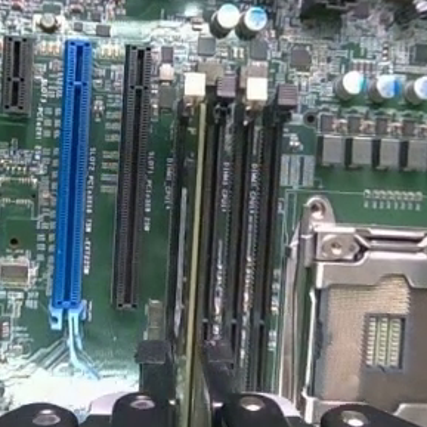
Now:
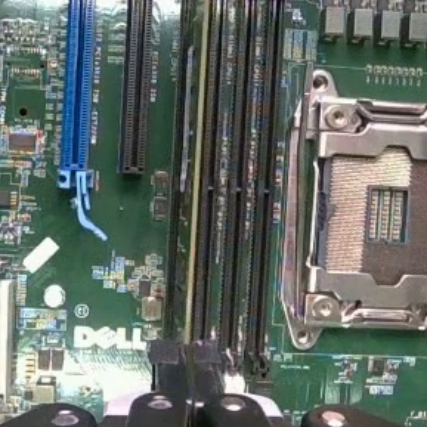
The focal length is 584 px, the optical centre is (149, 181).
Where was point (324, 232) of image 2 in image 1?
[320, 361]
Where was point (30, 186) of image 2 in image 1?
[22, 317]
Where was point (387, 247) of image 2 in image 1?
[385, 375]
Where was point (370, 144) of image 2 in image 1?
[367, 273]
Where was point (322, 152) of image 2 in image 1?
[319, 283]
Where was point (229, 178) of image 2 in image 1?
[224, 306]
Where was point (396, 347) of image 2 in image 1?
out of view
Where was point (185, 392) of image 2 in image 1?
on the gripper
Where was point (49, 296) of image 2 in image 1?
out of view
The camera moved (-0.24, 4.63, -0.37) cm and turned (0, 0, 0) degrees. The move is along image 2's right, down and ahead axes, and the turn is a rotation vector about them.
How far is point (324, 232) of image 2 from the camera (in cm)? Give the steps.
Match in image 1: (320, 361)
Lens distortion: small
With the camera's turn undone = (320, 361) rotated by (0, 0, 0) degrees = (320, 361)
Shift in y = 361 - 232 = 129 px
Pixels from centre = 361 - 181 = 180 px
Depth = (focal length * move down - pixels from centre * move ahead) / shift = (584 * 4.63 - 180 * (-0.37)) / 129 = (2703.92 - (-66.6)) / 129 = 2770.52 / 129 = 21.5 cm
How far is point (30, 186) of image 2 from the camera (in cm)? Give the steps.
Match in image 1: (22, 317)
Lens distortion: small
With the camera's turn undone = (22, 317) rotated by (0, 0, 0) degrees = (22, 317)
Shift in y = 317 - 186 = 131 px
Pixels from centre = 317 - 181 = 136 px
Depth = (focal length * move down - pixels from centre * move ahead) / shift = (584 * 4.63 - 136 * (-0.37)) / 131 = (2703.92 - (-50.32)) / 131 = 2754.24 / 131 = 21.0 cm
